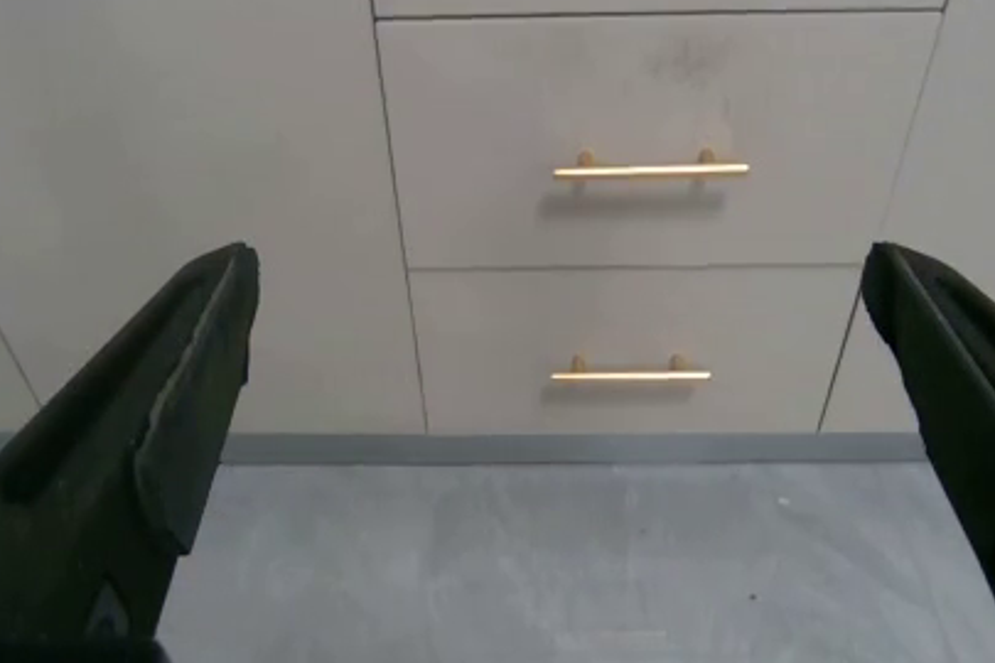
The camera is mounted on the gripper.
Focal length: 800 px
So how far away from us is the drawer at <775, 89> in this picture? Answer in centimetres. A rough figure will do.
Roughly 62 centimetres from the viewpoint.
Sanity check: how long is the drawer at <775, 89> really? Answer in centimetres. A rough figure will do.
Looks like 42 centimetres.
